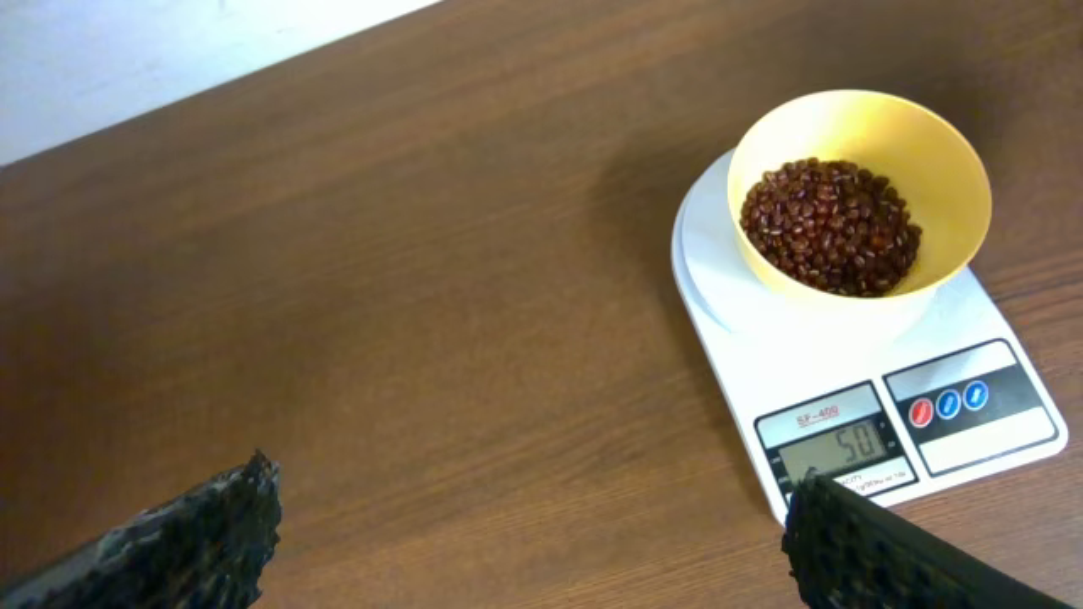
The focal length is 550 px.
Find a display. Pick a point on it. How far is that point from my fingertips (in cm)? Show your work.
Where the fingertips would meet: at (536, 499), depth ≈ 9.5 cm
Display: at (843, 447), depth ≈ 29.1 cm
Ahead = object depth - fingertip depth = 29.1 - 9.5 = 19.6 cm
Right of the fingertips ≈ 16.1 cm
Down from the fingertips ≈ 4.2 cm
Distance = √(ahead² + right² + down²) = √(19.6² + 16.1² + 4.2²) = 25.7 cm
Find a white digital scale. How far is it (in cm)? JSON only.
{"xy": [911, 408], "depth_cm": 29.0}
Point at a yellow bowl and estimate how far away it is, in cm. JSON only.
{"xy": [867, 127], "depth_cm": 29.7}
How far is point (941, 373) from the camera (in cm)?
29.2
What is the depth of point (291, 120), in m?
0.470
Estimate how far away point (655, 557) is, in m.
0.304
